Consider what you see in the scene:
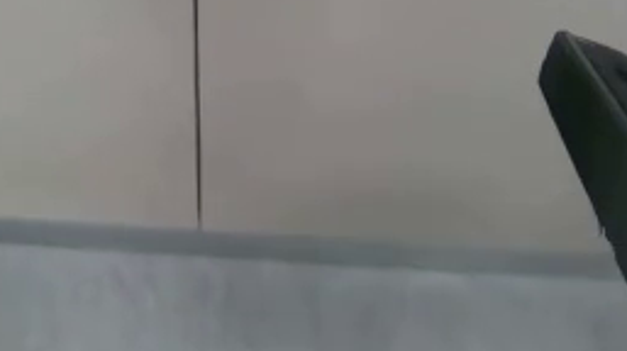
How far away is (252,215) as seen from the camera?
81.2 centimetres

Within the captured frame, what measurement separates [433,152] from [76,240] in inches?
17.38

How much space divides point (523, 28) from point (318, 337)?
426 millimetres

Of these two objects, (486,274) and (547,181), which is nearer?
(547,181)

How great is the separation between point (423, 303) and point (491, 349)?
8.5 centimetres

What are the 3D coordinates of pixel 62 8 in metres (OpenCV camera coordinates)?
(-0.197, -0.131, 0.595)

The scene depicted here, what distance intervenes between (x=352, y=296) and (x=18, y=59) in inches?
18.78

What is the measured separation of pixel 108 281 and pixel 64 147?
0.249 meters

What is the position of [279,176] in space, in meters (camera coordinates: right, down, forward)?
(-0.034, 0.000, 0.765)

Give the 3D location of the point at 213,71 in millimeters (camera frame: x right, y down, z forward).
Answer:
(-83, -87, 654)

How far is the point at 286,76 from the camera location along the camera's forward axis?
26.03 inches

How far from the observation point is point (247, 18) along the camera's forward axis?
2.003 ft

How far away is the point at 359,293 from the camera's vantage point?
939mm

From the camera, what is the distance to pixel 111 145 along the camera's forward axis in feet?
2.361

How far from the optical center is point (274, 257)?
0.953 metres

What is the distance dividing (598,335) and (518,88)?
1.226ft

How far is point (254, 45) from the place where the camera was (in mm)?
633

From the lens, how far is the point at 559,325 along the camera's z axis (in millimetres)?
932

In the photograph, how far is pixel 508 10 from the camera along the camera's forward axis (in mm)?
616
